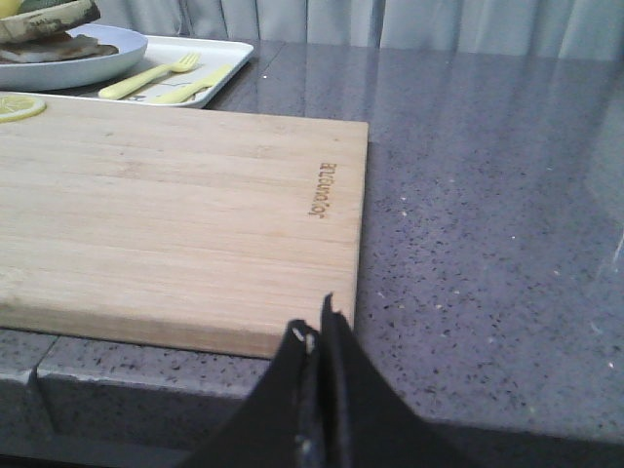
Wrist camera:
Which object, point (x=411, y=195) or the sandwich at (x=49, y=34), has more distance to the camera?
sandwich at (x=49, y=34)
